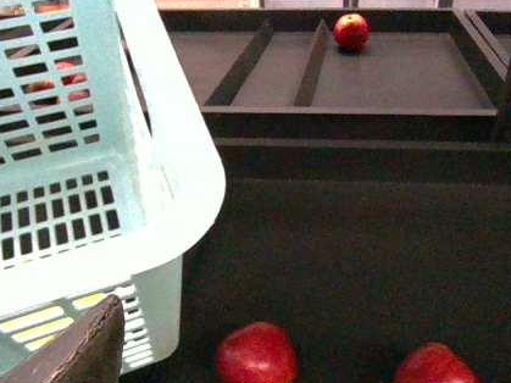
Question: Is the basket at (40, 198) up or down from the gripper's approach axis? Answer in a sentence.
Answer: For pointing at the basket at (40, 198), the required vertical shift in the gripper frame is down.

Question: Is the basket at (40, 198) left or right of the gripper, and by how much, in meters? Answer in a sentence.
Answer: Centering the tool tip on the basket at (40, 198) calls for a sideways translation of 0.212m left.

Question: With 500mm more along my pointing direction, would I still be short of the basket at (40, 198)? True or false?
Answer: False.

